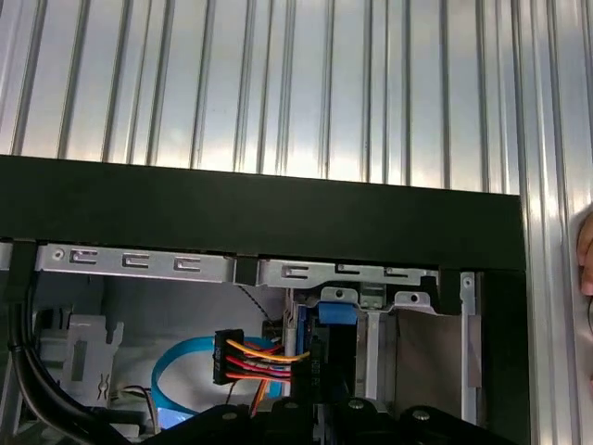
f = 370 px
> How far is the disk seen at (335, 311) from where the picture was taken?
Maybe 6.6 inches.
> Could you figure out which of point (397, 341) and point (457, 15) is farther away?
Point (457, 15) is the farther one.
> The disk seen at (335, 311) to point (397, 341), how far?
Somewhere around 6.8 inches.
